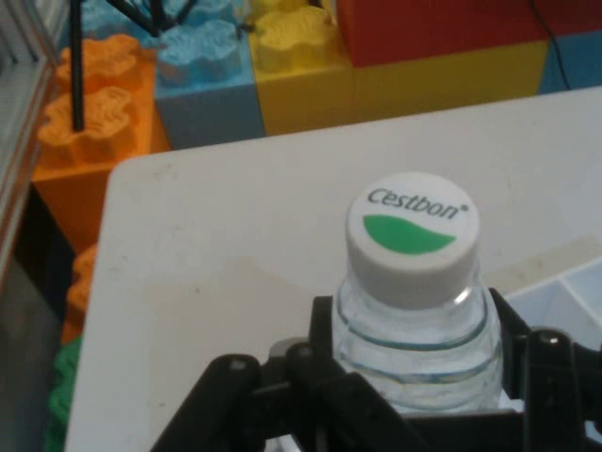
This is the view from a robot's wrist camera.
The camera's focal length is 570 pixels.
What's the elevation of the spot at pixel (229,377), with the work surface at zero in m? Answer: It's 0.255 m up.
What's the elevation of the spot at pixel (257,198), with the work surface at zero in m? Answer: Its height is 0.000 m.
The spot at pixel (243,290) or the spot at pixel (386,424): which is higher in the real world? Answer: The spot at pixel (386,424) is higher.
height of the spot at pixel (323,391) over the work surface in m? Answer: Its height is 0.266 m.
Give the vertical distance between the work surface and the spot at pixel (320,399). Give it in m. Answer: It's 0.264 m up.
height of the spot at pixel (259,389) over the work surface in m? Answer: It's 0.251 m up.
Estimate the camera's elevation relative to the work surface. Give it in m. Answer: The camera is at 0.370 m.
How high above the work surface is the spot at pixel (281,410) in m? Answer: Its height is 0.246 m.
